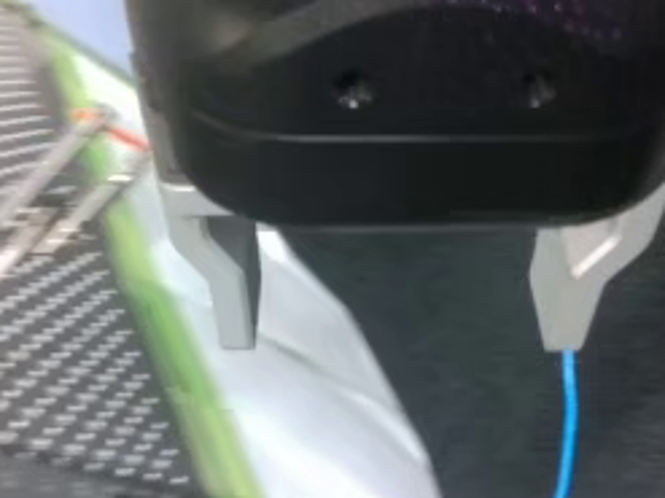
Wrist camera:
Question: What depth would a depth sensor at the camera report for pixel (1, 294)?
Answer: 18.6 in

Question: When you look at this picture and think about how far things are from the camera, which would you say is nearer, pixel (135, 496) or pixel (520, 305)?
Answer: Pixel (135, 496)

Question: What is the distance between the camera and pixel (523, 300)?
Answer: 33.0 in

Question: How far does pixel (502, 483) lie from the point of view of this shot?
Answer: 29.0 in

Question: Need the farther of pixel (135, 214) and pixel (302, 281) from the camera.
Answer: Pixel (302, 281)

